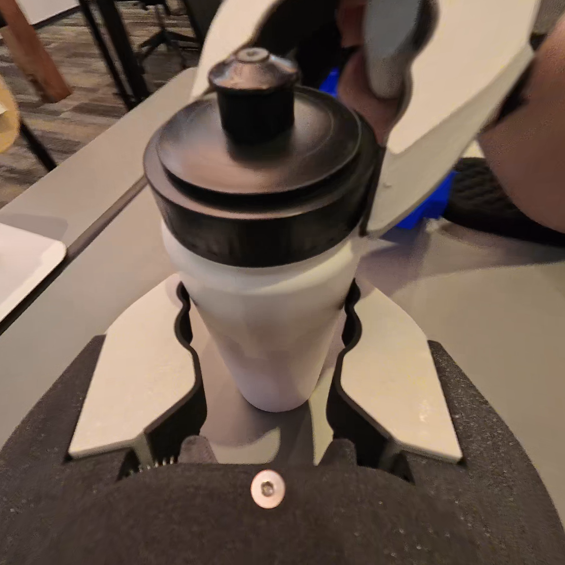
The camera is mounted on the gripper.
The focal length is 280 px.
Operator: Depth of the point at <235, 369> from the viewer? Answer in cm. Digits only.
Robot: 14.3
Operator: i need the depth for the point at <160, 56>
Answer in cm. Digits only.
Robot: 274.9
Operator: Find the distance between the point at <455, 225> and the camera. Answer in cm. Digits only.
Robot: 34.8
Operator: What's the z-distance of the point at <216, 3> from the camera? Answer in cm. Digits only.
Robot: 105.8
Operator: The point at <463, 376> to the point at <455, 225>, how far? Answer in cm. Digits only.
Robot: 32.5
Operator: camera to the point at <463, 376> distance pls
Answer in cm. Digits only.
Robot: 7.9
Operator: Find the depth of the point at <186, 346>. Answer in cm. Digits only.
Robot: 8.2
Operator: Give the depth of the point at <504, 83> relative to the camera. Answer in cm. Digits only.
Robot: 7.3
